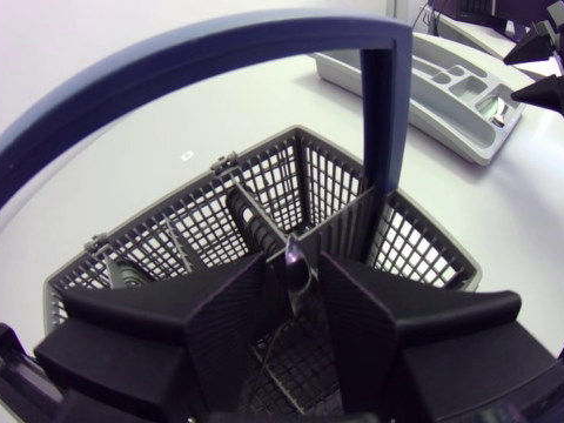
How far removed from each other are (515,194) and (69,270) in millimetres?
454

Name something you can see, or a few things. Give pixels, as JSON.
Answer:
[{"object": "metal utensil", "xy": [297, 264]}]

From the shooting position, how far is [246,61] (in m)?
0.047

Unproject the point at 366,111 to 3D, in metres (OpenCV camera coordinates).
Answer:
(0.035, -0.041, 0.101)

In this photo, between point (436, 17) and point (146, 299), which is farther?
point (436, 17)

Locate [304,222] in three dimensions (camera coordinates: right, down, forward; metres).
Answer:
(0.021, 0.011, 0.248)

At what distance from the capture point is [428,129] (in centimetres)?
30.9

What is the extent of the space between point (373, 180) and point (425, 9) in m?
1.387

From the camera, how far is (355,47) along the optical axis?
0.059 metres

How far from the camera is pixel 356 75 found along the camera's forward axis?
13.89 inches

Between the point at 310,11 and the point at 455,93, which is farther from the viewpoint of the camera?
the point at 455,93

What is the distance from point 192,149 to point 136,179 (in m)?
0.095

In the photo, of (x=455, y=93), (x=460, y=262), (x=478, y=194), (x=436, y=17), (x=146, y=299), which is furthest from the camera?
(x=436, y=17)

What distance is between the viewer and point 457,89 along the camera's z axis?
34.0 centimetres

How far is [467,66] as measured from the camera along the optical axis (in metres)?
0.389

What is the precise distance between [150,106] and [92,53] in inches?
7.28

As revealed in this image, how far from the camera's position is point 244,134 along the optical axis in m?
0.372

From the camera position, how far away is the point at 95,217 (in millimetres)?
317
